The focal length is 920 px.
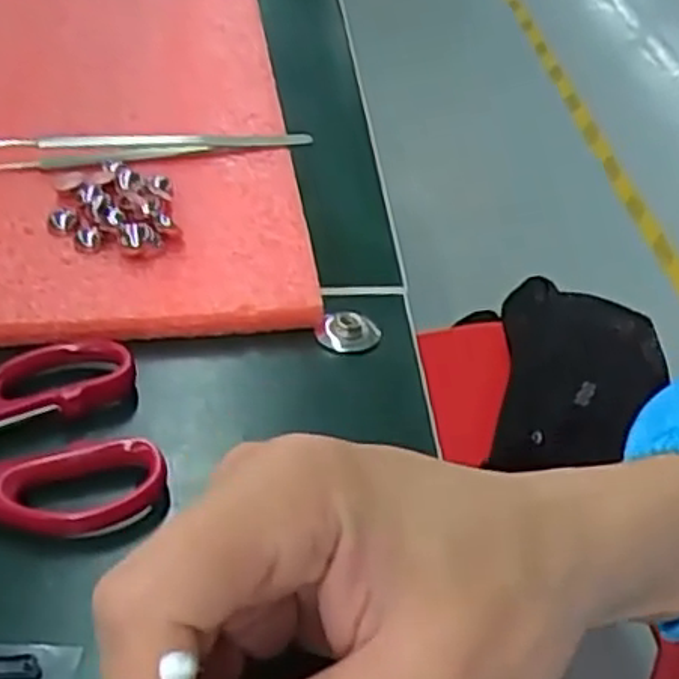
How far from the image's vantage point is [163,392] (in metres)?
0.33

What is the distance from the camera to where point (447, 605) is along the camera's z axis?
0.18m

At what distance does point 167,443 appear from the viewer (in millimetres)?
308

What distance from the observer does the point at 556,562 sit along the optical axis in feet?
0.65

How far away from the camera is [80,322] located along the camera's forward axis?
33.5 cm

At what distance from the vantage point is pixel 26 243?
36.8 cm

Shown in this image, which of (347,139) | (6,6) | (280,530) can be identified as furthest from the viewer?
(6,6)

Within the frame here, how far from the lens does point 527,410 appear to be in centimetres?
66.5

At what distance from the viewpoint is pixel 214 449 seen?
30.5 centimetres

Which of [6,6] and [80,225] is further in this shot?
[6,6]

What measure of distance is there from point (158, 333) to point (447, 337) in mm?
548

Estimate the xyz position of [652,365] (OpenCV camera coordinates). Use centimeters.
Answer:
(25.5, 2.1, 75.0)

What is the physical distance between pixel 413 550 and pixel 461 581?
12 mm

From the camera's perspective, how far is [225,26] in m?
0.55

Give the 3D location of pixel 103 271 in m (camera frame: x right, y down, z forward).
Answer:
(-0.091, -0.026, 0.355)

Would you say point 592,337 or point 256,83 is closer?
point 256,83

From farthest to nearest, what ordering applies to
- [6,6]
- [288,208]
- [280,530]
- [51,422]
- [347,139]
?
[6,6] > [347,139] > [288,208] > [51,422] > [280,530]

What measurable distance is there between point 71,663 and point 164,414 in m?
0.10

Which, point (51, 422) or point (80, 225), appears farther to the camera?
point (80, 225)

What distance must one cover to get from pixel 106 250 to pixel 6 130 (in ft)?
0.49

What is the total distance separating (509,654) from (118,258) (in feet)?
0.77

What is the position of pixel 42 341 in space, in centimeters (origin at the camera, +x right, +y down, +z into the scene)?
(-10.9, 0.1, 33.7)

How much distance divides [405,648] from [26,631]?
0.393 feet
